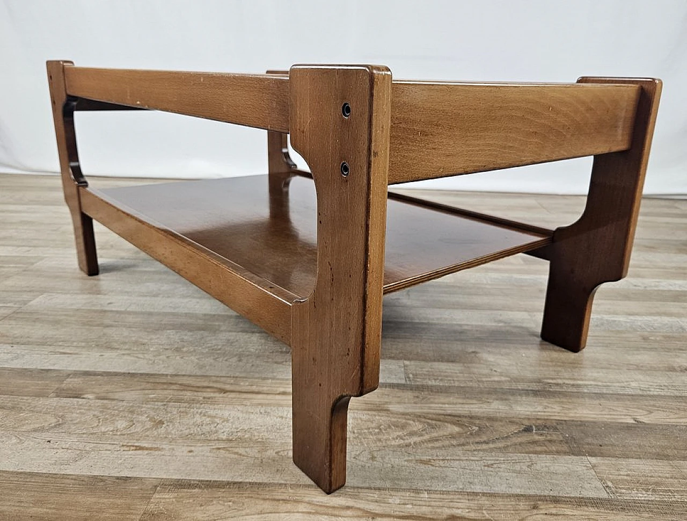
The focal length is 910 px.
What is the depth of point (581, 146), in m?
1.090
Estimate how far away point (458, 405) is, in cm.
118.0
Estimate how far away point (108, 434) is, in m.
1.108
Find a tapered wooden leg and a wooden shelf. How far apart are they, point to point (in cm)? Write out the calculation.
Tapered wooden leg: pixel (341, 258), depth ≈ 94.0 cm
Wooden shelf: pixel (294, 230), depth ≈ 132.4 cm
Difference across the image ≈ 8.0 cm
Depth difference = 132.4 − 94.0 = 38.4 cm
Straight-line distance = √(difference across the image² + depth difference²) = √(8.0² + 38.4²) = 39.2 cm
